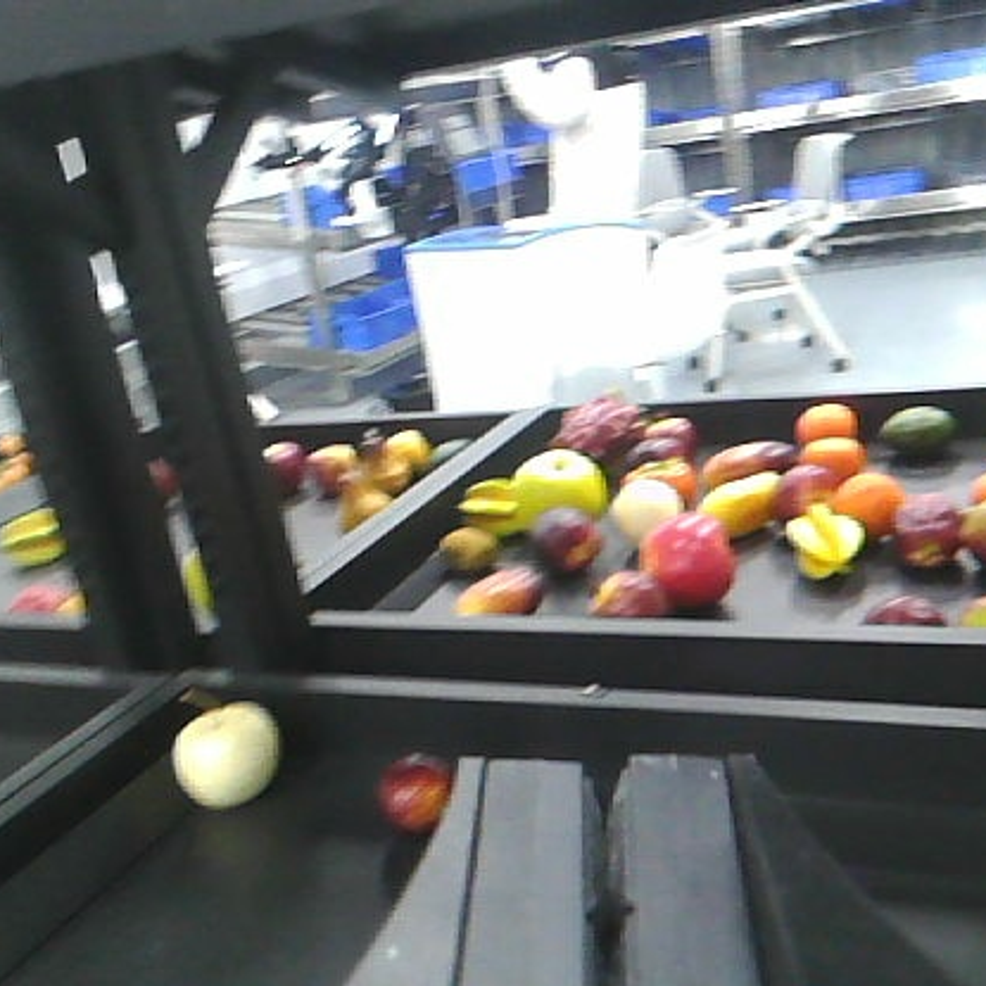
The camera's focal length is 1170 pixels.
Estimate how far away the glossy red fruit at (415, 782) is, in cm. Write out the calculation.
Real size: about 5.8 cm
Edges: (415, 754), (415, 832)
Size in pixels = 832 - 754 = 78 px
Depth = focal length * real size / size in pixels = 1170 * 5.8 / 78 = 87.0 cm
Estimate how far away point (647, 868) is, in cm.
10.0
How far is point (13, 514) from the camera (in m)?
1.883
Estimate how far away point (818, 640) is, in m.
0.937
